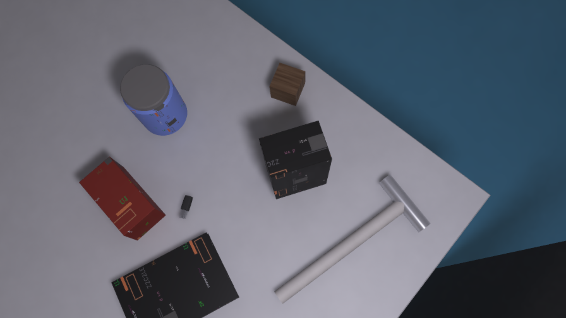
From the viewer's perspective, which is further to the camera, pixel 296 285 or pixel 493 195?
pixel 493 195

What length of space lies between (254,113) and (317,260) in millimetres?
303

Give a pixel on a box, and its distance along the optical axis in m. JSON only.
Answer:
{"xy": [296, 159], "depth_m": 0.732}

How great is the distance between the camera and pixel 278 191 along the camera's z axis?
0.83m

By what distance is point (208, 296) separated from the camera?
82.7cm

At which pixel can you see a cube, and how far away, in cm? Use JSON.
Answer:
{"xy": [287, 84], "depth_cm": 89.4}

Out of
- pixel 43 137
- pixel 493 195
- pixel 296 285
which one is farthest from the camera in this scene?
pixel 493 195

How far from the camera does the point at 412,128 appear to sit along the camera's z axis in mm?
1837

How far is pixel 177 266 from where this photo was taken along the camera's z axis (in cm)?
84.3

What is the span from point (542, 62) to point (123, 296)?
177.5cm

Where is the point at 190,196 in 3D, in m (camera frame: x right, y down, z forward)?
(-0.168, 0.068, 0.881)

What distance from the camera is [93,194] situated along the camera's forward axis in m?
0.83

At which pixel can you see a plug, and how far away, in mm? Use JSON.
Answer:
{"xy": [186, 206], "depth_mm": 875}

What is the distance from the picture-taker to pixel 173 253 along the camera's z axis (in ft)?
2.79

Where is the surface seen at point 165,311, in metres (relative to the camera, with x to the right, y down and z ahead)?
(-0.198, 0.258, 0.823)

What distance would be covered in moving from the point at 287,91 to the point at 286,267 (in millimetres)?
317

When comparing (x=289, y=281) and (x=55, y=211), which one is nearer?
(x=289, y=281)

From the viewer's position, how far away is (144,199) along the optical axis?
0.82 meters

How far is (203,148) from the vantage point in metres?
0.92

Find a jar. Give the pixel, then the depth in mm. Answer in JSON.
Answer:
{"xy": [153, 99], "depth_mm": 802}

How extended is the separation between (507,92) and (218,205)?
1424mm
